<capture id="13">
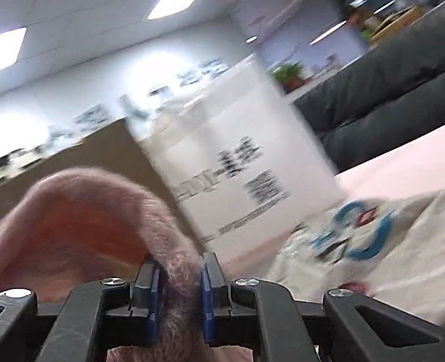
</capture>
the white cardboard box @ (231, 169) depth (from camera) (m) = 0.64
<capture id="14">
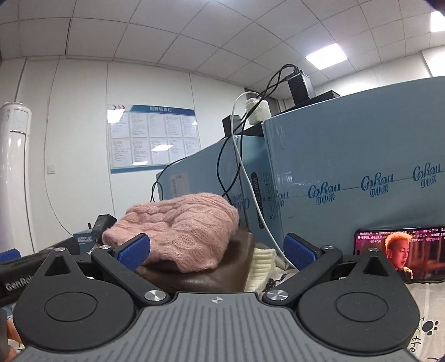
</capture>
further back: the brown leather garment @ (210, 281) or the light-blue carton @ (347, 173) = light-blue carton
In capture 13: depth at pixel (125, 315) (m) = 0.09
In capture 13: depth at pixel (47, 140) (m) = 3.91
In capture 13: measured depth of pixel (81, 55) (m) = 4.18
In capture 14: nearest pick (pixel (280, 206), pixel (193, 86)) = pixel (280, 206)
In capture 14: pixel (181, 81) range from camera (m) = 2.63
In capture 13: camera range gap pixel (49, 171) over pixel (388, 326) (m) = 0.42
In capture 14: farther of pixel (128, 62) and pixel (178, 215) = pixel (128, 62)
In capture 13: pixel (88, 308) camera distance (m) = 0.08
